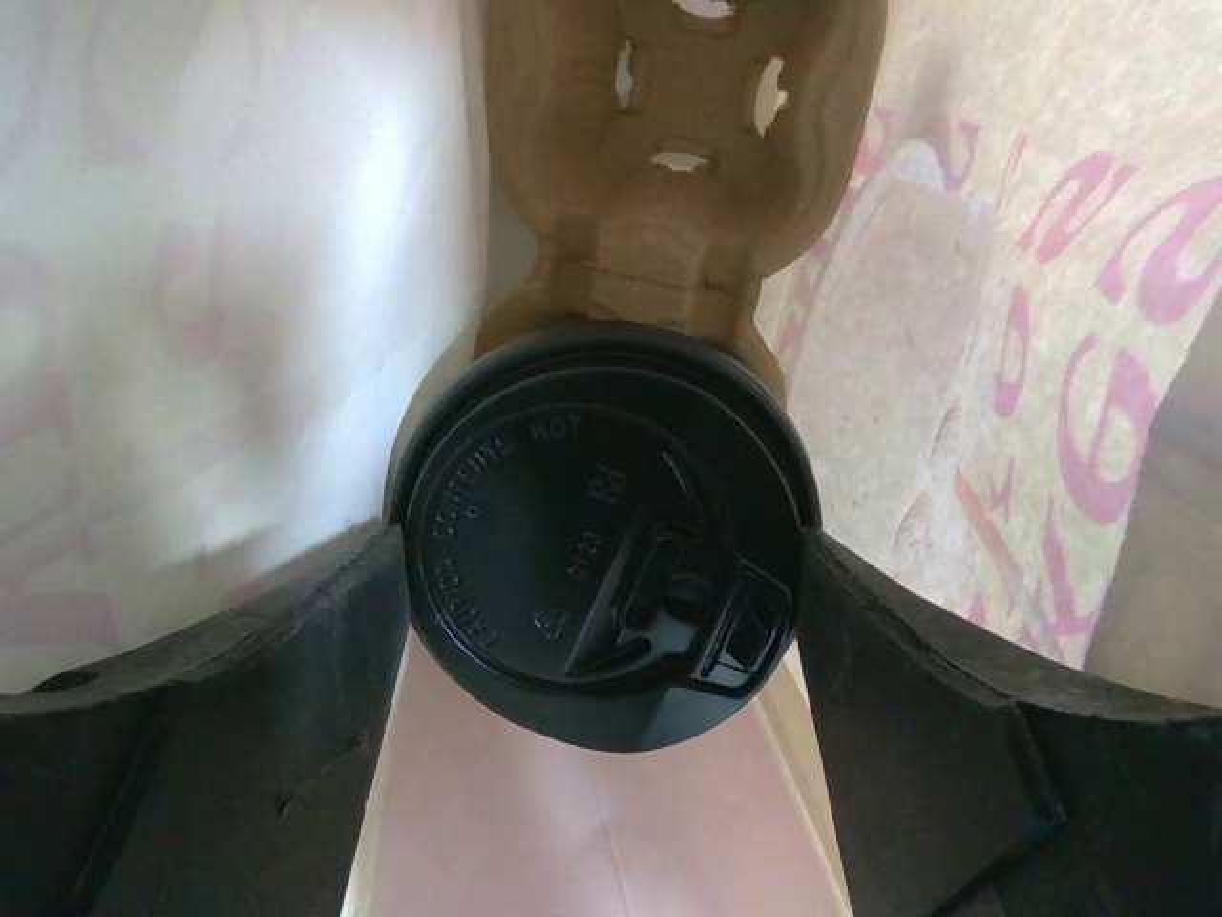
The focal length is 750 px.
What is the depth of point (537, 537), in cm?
14.1
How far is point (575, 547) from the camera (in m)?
0.14
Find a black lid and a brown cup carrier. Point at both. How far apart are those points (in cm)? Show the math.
Black lid: pixel (604, 507), depth ~ 13.9 cm
Brown cup carrier: pixel (676, 138), depth ~ 14.7 cm
Gap in the image plane ~ 7.3 cm
Depth gap = 14.7 - 13.9 = 0.8 cm
Total distance = sqrt(gap in the image plane**2 + depth gap**2) = sqrt(7.3**2 + 0.8**2) = 7.3 cm
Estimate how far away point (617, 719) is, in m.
0.14
